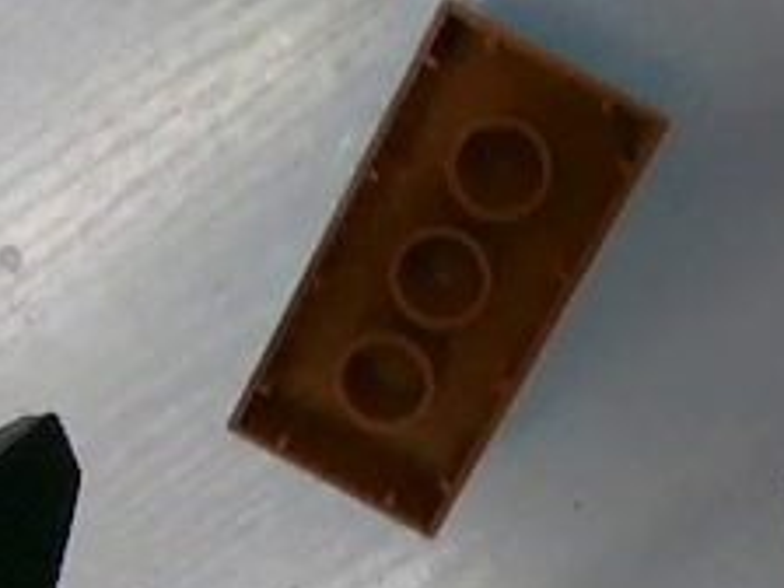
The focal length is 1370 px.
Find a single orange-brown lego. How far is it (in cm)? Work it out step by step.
Location: (449, 271)
Endpoints: (330, 480), (556, 61)
Size in the image = √((556 − 330)² + (480 − 61)²) = 476 px
Real size ≈ 6.3 cm
Distance = focal length × real size ÷ size in the image = 1370 × 6.3 ÷ 476 = 18.1 cm
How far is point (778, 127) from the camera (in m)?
0.194
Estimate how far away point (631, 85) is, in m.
0.195
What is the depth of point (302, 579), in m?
0.219
